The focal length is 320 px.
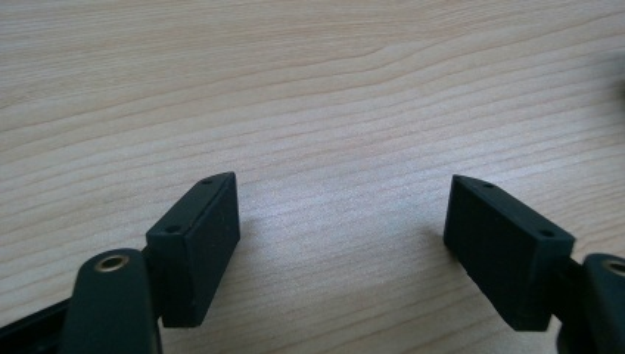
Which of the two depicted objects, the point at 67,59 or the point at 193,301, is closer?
the point at 193,301

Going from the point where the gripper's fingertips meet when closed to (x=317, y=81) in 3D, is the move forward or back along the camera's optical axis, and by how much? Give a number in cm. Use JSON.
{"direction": "forward", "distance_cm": 2.9}

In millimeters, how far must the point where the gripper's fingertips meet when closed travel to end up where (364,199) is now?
9

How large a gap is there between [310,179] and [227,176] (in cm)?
3.9

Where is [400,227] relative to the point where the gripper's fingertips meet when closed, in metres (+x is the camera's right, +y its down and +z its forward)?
(0.020, 0.011, -0.002)

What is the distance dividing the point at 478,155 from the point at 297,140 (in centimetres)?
7.1

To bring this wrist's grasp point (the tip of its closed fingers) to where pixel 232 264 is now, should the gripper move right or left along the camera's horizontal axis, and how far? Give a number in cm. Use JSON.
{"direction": "left", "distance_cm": 3.6}

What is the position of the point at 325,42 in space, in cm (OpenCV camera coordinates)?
(0.7, -6.5, 15.4)

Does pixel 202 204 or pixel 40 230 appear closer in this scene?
pixel 202 204

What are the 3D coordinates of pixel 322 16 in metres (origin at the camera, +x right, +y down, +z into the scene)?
(0.006, -0.082, 0.163)

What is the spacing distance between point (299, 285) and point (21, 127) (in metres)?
0.13

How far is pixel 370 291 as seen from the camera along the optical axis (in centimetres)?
10.0

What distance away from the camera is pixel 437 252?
0.11m

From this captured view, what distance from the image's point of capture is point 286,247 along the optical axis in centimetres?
10.7

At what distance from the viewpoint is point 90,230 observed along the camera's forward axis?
0.356 ft

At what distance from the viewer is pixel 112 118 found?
13.1 cm

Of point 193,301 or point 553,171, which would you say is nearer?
point 193,301

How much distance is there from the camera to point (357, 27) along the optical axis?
0.521 feet

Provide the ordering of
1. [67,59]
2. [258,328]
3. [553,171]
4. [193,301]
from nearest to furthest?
[193,301], [258,328], [553,171], [67,59]

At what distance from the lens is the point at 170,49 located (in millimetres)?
150

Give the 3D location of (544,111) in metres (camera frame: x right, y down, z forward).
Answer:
(0.099, -0.028, 0.135)

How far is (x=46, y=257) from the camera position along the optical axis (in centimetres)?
10.4

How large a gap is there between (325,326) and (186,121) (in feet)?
0.31

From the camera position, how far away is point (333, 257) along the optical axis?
105 mm

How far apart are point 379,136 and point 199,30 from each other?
10.4 centimetres

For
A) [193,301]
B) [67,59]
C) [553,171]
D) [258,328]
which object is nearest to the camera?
[193,301]

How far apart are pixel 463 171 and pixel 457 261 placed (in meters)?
0.04
